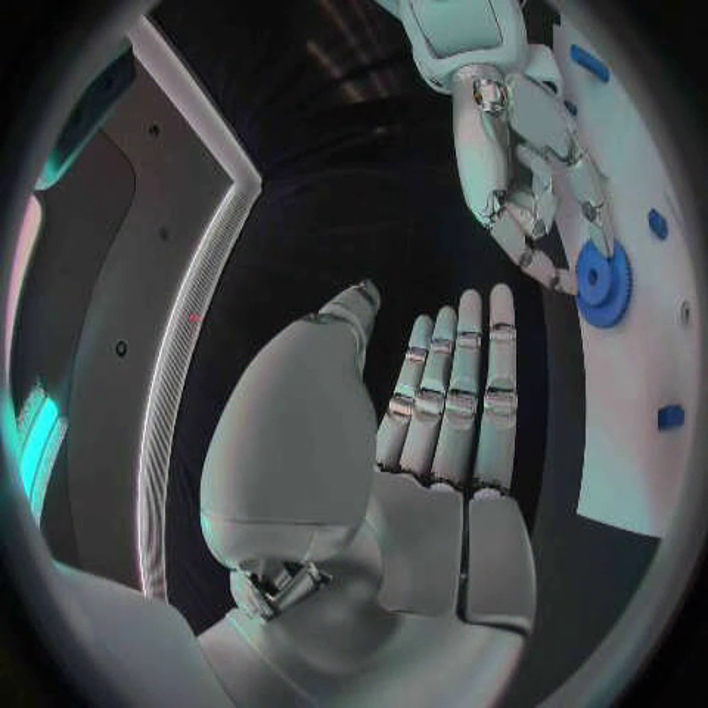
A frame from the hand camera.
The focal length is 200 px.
- In this image, is the spot at pixel x=176, y=378 over 40 cm away from the camera? Yes or no?
= yes
